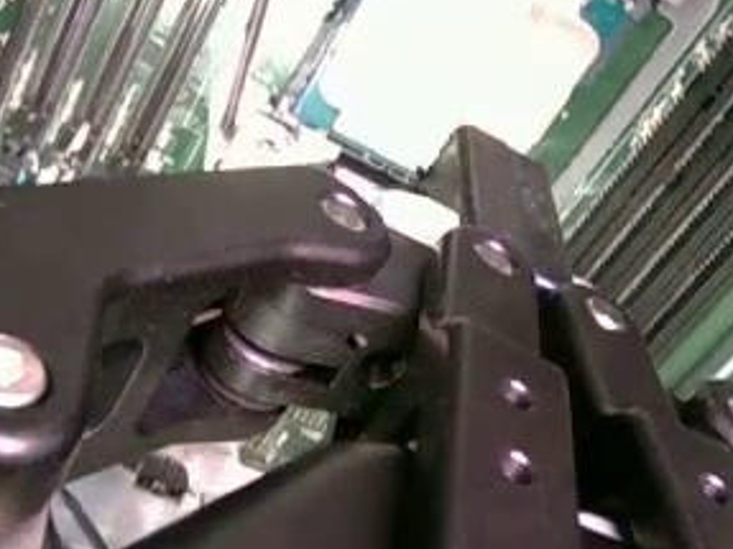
Roughly how far is the surface at 118,169 from the surface at 629,195 in the actual scene? Give it in m. Roughly is fine. Return JSON.
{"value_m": 0.11}
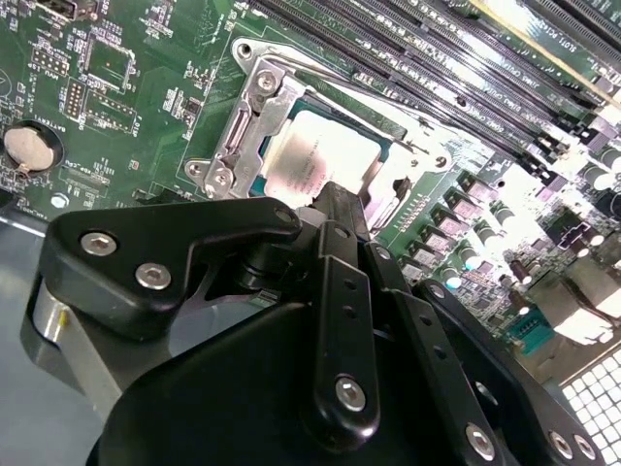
Roughly how far is the surface at 482,204 from the surface at 427,310 in the actual scene? Give it in m. Roughly is fine. Return JSON.
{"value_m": 0.10}
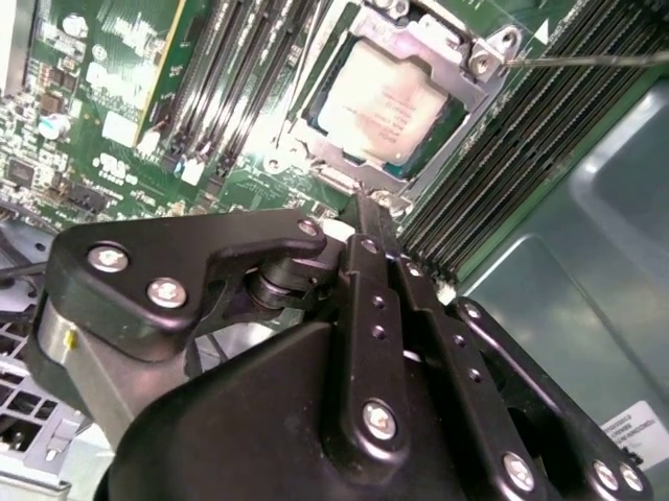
Roughly how far is the surface at 467,43 from the surface at 326,272 in the actual scene? Give it in m. Roughly is fine. Return JSON.
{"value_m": 0.11}
